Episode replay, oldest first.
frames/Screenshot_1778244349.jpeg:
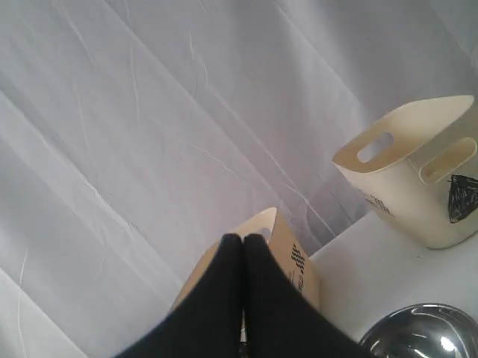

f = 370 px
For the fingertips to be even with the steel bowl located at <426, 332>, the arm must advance 15.7 centimeters.
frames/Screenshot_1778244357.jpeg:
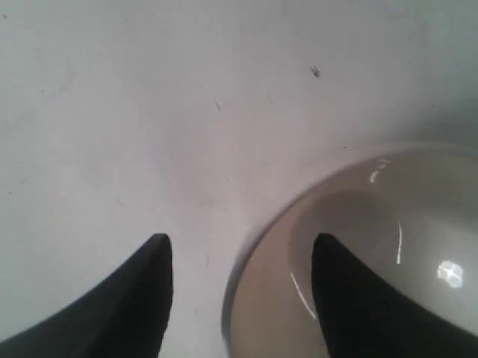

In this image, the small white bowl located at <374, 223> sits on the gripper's right.
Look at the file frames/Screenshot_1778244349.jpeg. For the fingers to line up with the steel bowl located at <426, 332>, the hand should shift 16.7 centimeters right.
